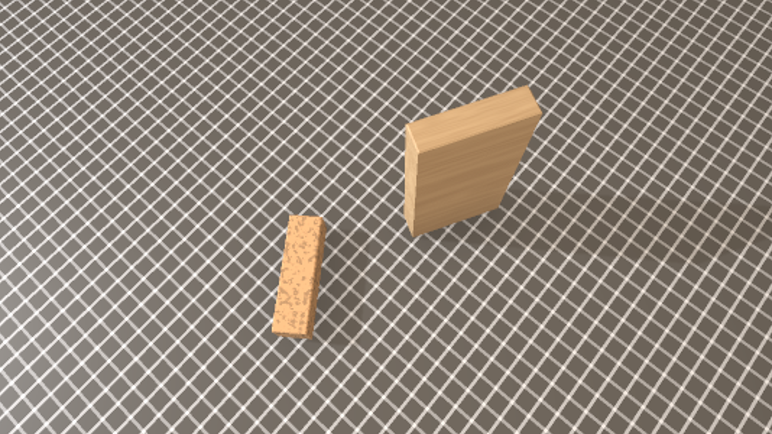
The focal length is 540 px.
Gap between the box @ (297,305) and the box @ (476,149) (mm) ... 54
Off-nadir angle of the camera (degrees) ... 20
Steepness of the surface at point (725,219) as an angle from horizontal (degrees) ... 0
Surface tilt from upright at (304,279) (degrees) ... 89
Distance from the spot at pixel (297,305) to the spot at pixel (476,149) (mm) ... 146
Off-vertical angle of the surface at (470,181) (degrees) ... 0
